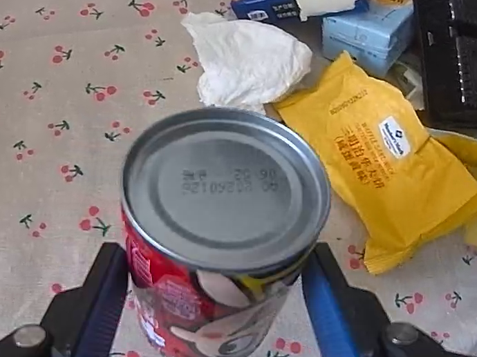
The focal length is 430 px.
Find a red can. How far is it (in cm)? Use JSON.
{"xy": [225, 203], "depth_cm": 10.2}
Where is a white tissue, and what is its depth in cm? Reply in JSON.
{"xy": [252, 63], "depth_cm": 23.4}
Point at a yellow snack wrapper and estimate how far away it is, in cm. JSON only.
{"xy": [410, 190], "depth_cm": 20.4}
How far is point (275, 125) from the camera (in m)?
0.12
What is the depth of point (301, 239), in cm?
9.6
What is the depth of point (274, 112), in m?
0.25
